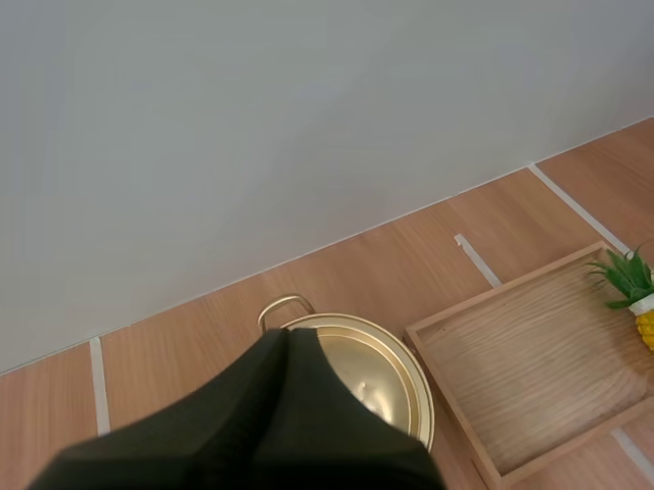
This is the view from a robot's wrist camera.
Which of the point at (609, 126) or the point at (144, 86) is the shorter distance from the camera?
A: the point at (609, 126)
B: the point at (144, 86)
B: the point at (144, 86)
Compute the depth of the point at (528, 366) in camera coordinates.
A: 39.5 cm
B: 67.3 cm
A: 39.5 cm
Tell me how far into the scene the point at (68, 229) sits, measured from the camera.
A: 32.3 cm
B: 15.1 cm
A: 32.3 cm
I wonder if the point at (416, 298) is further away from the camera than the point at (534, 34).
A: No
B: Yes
B: Yes
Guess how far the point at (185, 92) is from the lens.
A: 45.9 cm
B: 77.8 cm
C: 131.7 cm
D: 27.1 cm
D: 27.1 cm
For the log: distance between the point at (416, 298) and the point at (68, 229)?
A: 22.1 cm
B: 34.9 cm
B: 34.9 cm
